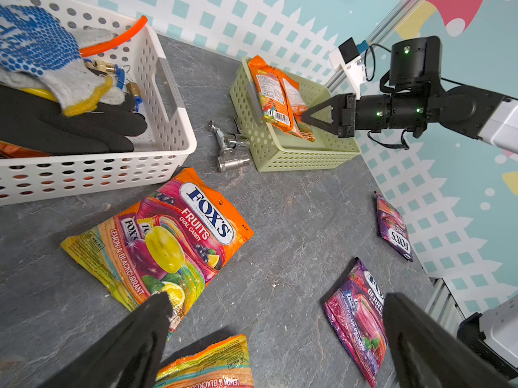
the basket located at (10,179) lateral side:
left
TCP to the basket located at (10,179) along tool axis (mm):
102
